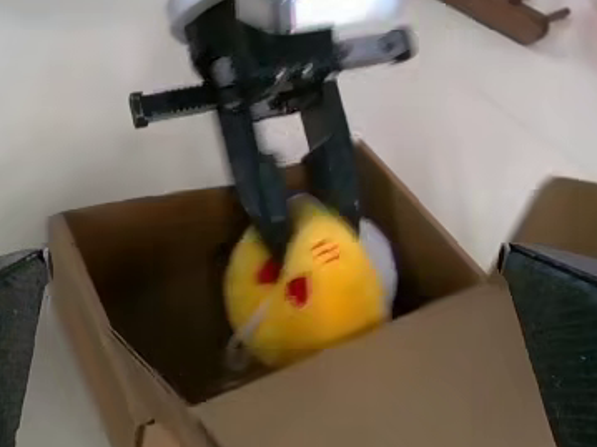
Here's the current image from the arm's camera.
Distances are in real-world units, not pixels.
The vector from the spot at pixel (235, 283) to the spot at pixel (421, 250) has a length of 0.083 m.
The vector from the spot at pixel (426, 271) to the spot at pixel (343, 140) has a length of 0.067 m.
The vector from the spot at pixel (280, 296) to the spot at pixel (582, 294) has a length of 0.168 m.
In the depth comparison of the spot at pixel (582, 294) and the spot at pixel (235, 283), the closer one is the spot at pixel (582, 294).
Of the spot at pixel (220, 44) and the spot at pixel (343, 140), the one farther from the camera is the spot at pixel (343, 140).
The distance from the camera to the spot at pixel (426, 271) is 0.286 m.
